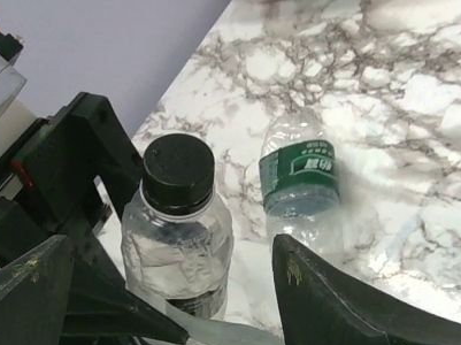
<question>which way from the jaws is the dark label near (302, 163) in the image, right or left?</question>
<answer>right</answer>
<question>The black cap near (177, 160) is fixed in place; which horizontal direction should the dark label near (302, 163) be shifted to reach it?</question>
<answer>left</answer>
<question>Relative to where the dark label near (302, 163) is, is the black cap near (177, 160) farther from the lens or closer to it?</question>
<answer>closer</answer>
